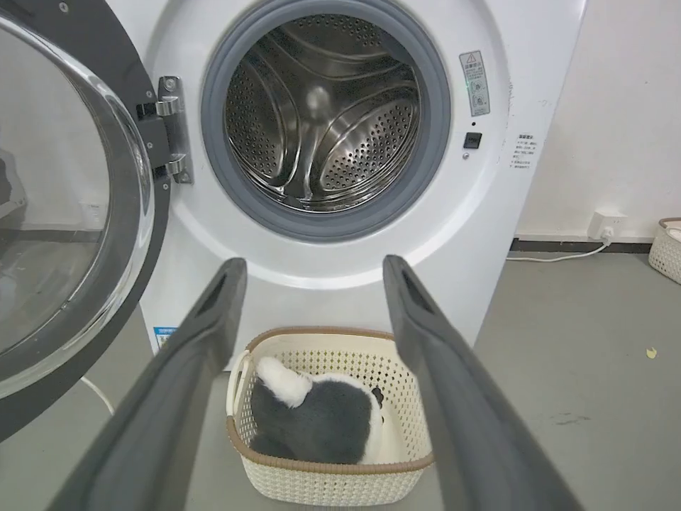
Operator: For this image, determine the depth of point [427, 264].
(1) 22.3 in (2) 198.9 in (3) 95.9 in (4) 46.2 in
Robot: 1
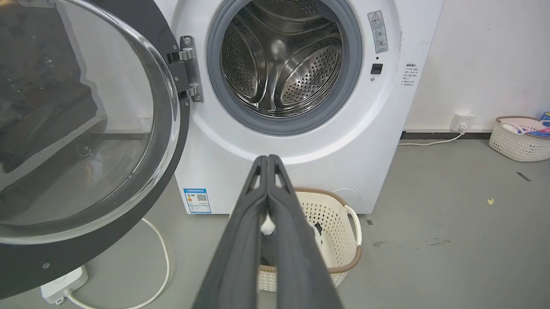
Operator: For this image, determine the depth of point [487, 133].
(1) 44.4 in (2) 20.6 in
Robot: 1
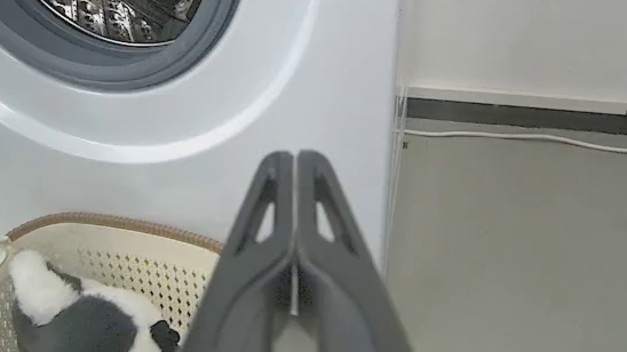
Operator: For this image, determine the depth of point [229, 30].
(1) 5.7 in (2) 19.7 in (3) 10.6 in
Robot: 2
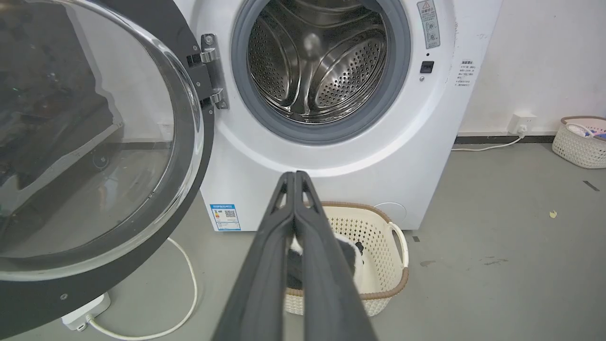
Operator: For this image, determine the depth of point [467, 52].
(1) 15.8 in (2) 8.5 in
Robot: 1
